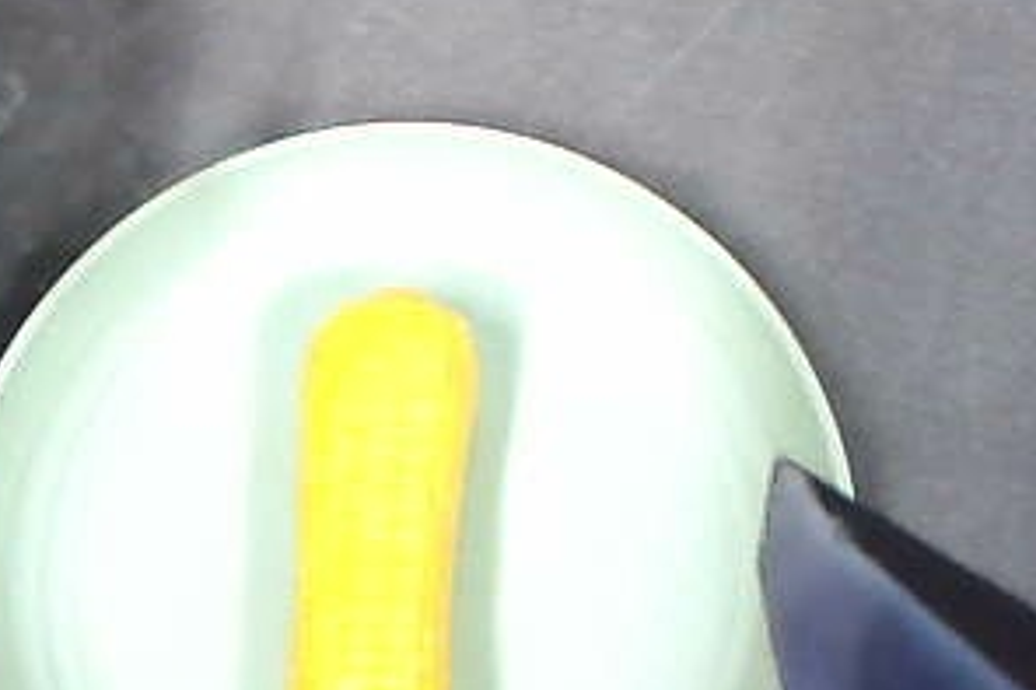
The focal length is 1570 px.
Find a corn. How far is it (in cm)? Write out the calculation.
Location: (390, 387)
Edge pixels: (296, 607), (449, 614)
Span in pixels = √((449 - 296)² + (614 - 607)²) = 153 px
Actual span ≈ 3.2 cm
Depth = focal length · actual span / span in pixels = 1570 · 3.2 / 153 = 32.8 cm
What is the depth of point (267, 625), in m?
0.361
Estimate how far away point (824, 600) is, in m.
0.116
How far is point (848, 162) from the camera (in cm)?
40.2
